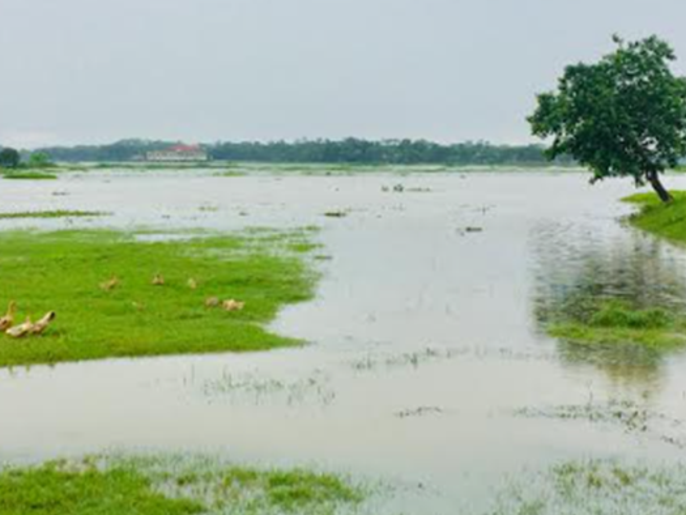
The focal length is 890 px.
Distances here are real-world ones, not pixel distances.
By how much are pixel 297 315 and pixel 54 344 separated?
22.0ft

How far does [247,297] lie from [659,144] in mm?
40280

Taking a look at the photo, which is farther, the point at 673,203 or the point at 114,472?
the point at 673,203

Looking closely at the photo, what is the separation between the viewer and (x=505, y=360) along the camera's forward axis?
17894 millimetres

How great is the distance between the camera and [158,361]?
676 inches

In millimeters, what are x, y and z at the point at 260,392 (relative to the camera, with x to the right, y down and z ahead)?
(-1405, 2279, 15062)

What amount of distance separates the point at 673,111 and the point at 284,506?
51.6m

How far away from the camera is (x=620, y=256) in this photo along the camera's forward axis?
122 feet

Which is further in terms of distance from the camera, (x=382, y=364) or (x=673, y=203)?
(x=673, y=203)

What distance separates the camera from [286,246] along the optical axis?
38.8 meters

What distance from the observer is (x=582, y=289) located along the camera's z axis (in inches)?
1090

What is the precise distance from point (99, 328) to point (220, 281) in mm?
8033

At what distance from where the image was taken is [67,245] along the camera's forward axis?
3682 cm

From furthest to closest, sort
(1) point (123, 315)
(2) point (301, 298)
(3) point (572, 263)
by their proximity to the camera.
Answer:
(3) point (572, 263), (2) point (301, 298), (1) point (123, 315)

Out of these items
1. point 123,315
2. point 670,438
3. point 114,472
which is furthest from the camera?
point 123,315

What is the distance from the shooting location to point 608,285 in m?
28.6

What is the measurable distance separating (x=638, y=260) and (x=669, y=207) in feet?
64.9

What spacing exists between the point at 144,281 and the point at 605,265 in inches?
676

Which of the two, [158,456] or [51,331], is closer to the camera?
[158,456]

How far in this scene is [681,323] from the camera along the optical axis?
21940 mm

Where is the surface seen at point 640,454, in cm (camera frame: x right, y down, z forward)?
(386, 256, 1227)

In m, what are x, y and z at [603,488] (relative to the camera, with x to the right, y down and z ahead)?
(3.00, 2.69, 10.93)

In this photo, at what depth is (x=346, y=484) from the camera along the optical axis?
1085 centimetres
